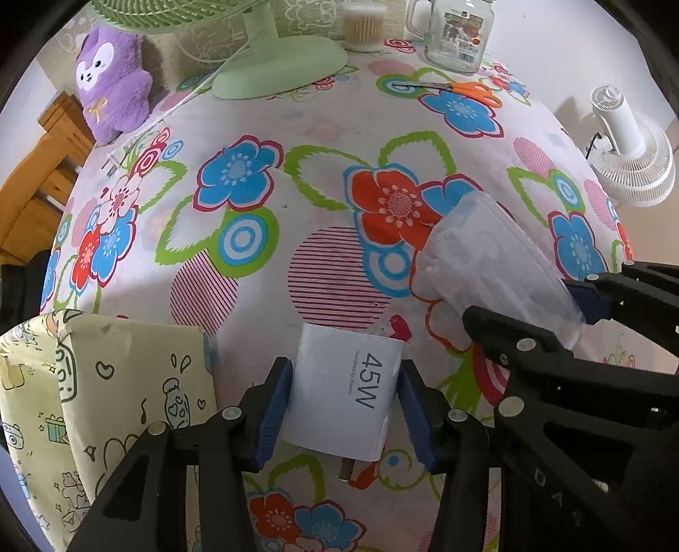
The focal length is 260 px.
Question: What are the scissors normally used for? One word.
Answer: Cutting

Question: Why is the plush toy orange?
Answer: The plush toy is actually purple, not orange.

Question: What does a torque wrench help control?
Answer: How tightly a bolt is fastened

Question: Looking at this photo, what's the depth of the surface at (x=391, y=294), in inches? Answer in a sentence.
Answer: The depth is 5.6 in.

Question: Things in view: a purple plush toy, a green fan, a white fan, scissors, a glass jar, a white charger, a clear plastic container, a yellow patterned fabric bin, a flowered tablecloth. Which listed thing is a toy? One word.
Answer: Plush

